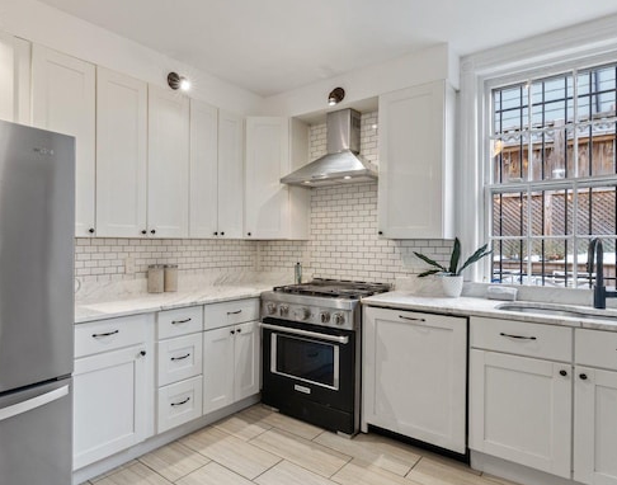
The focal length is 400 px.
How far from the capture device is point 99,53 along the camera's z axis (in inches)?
109

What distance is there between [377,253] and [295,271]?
0.91 meters

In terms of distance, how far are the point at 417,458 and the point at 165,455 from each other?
1.63 meters

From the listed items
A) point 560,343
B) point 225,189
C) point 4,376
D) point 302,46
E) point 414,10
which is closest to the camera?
point 4,376

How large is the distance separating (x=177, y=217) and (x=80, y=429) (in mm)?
1581

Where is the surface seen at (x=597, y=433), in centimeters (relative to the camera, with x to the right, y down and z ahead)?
(149, 98, 201)

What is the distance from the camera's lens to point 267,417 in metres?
3.18

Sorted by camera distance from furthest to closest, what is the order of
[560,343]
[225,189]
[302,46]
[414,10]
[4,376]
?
[225,189] → [302,46] → [414,10] → [560,343] → [4,376]

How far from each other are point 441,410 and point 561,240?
1.51 metres

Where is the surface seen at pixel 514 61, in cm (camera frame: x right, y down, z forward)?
(152, -133, 292)

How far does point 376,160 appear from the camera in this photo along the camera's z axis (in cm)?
368

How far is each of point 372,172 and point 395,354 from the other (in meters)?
1.47

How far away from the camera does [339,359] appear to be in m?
2.87

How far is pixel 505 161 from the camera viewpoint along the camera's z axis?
3.10 m

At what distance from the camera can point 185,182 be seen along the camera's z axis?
3.28 metres

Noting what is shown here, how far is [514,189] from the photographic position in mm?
3031

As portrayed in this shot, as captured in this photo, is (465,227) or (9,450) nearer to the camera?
(9,450)

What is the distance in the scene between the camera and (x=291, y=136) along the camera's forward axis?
12.7 feet

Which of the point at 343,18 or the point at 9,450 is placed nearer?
the point at 9,450

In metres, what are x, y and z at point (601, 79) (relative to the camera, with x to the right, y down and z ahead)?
(2.03, -1.13, 2.73)

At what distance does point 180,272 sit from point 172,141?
44.4 inches

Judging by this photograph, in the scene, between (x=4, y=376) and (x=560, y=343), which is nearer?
(x=4, y=376)

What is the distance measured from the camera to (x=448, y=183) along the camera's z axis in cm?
301
